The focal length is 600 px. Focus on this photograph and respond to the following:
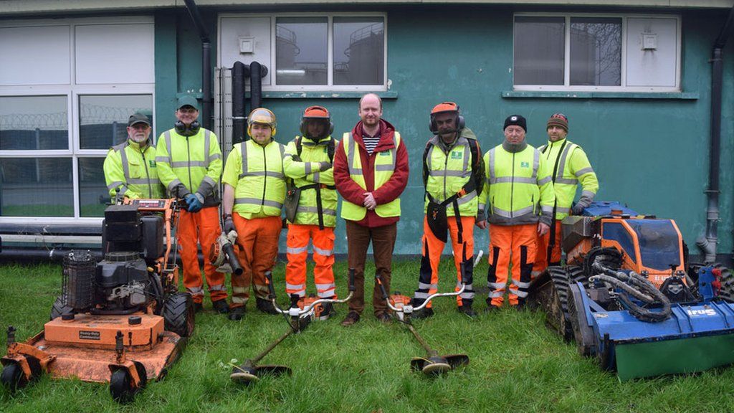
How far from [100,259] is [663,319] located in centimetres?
431

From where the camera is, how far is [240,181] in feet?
19.7

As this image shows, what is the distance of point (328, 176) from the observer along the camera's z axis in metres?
5.88

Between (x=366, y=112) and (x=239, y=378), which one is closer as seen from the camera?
(x=239, y=378)

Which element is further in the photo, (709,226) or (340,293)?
(709,226)

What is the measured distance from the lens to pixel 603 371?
430cm

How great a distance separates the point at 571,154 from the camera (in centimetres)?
665

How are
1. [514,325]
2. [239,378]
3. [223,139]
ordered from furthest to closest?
[223,139] > [514,325] > [239,378]

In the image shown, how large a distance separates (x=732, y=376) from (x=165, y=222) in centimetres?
456

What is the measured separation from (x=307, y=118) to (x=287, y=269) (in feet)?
4.92

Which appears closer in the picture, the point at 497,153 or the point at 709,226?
the point at 497,153

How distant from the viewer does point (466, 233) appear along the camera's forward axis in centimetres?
593

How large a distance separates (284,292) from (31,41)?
549 cm

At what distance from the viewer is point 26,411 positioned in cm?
365

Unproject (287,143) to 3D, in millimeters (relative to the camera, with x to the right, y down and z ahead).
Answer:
(-1116, -886, 8414)

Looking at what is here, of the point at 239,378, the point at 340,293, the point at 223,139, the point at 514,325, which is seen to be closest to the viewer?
the point at 239,378

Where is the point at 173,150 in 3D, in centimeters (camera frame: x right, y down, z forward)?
(-200, -58, 620)

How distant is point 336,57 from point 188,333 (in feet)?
15.7

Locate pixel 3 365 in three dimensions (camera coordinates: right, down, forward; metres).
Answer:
(-2.37, 1.04, 3.93)

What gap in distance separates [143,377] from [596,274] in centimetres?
377

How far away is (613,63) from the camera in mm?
8555

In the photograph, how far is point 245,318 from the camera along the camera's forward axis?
583 centimetres

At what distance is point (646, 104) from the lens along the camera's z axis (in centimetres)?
840
